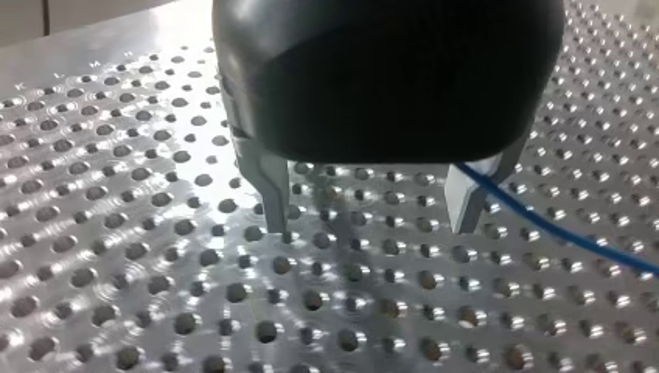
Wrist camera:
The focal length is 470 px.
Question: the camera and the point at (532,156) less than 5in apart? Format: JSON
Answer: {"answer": false}

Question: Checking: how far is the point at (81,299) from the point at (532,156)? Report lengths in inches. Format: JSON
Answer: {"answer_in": 8.2}

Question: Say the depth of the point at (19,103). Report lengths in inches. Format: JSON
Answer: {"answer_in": 9.6}

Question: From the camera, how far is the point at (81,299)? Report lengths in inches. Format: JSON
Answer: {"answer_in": 6.6}

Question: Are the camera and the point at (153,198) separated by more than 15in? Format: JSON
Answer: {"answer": false}

